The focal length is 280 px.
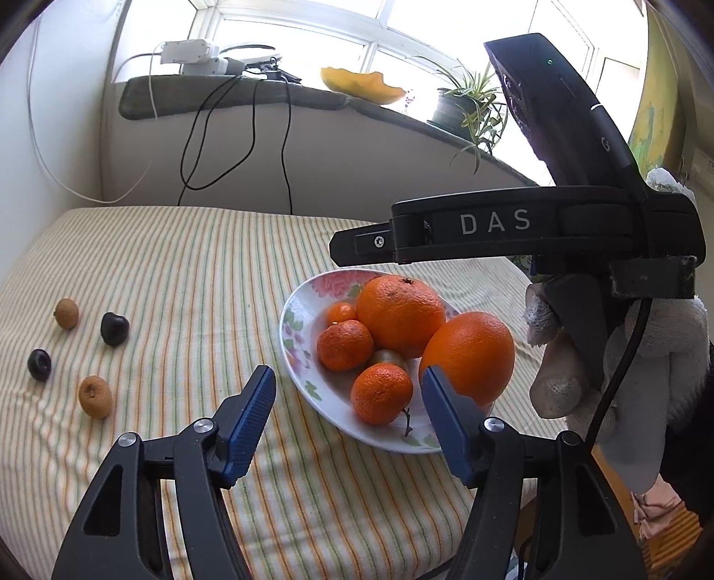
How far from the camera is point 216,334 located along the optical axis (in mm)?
194

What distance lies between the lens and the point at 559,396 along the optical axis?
8.6 centimetres

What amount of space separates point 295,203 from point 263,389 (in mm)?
472

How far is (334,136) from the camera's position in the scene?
451mm

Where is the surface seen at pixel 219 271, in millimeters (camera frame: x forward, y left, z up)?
(250, 134, 19)

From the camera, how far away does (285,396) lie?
0.172 m

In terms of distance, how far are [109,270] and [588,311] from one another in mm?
352

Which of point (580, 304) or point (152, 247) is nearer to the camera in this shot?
point (580, 304)

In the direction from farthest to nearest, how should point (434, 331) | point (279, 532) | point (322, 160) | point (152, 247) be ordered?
1. point (322, 160)
2. point (152, 247)
3. point (434, 331)
4. point (279, 532)

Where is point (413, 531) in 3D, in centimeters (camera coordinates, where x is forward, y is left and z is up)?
(11.7, -3.5, -14.3)

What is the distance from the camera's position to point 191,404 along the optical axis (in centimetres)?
14.3

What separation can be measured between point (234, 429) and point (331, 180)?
504 mm

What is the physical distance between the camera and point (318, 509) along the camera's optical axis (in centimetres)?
11.8

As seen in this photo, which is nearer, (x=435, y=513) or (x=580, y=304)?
(x=580, y=304)

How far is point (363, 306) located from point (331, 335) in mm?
38

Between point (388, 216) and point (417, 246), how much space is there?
21.14 inches

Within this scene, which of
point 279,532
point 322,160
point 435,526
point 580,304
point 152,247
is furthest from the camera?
point 322,160

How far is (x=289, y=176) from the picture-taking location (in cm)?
47.4

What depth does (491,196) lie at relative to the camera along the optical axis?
0.229ft

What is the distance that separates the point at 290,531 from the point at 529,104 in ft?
0.729

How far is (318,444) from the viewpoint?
0.497 feet

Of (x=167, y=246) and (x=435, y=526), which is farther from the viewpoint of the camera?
(x=167, y=246)

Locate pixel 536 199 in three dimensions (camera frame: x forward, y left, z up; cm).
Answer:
(6.3, -5.0, 2.5)
